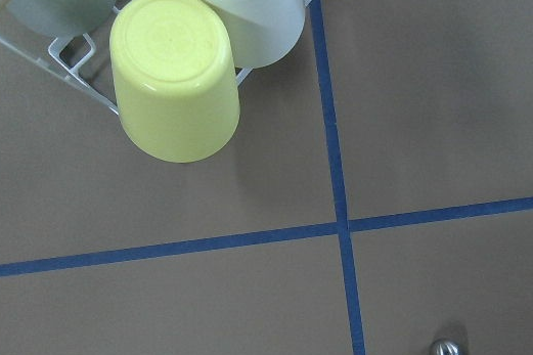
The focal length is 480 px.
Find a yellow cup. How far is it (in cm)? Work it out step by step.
Pixel: (170, 42)
Edge pixels: (115, 85), (233, 67)
Span in the image = sqrt((233 - 115)^2 + (85 - 67)^2) = 119 px
Physical span ≈ 6.0 cm
Distance from the camera = focal length * physical span / span in the image = 480 * 6.0 / 119 = 24.2 cm
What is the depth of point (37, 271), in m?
0.385
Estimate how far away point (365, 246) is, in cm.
38.3
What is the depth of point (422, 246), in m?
0.383
